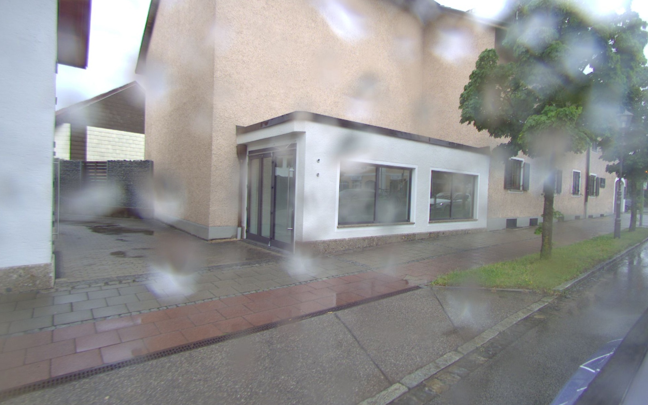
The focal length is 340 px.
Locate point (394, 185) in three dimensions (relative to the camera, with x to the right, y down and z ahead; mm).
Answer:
(2830, -651, 13764)

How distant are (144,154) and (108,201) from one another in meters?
2.65

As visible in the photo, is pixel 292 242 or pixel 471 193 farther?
pixel 471 193

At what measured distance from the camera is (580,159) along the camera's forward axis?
19084 millimetres

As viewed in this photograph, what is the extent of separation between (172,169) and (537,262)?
38.2ft

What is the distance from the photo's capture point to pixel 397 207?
1397 centimetres

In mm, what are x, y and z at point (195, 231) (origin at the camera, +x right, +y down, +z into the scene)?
(-3974, 856, 10382)

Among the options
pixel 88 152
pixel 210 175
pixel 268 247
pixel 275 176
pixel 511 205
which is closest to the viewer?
pixel 268 247

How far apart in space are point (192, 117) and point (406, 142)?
22.1ft

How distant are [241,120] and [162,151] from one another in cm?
556

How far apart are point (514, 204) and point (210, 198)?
11921 mm

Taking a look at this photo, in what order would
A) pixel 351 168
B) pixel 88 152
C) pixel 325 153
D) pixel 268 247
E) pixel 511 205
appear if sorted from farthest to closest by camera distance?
pixel 88 152 > pixel 511 205 > pixel 351 168 > pixel 268 247 > pixel 325 153

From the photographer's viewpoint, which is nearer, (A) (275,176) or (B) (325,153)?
(B) (325,153)

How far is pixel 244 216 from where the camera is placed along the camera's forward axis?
9887mm

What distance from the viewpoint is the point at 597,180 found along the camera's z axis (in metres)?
21.6

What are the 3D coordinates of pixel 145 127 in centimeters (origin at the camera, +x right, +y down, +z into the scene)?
(-865, -351, 1624)

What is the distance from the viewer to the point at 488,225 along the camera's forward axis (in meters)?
12.7

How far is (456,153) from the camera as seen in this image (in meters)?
11.2

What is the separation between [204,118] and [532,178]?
13733mm

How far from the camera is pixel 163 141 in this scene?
1360cm

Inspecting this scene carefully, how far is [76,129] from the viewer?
29104mm

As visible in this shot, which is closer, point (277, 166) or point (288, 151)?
point (288, 151)

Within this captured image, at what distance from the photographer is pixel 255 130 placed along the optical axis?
8889mm
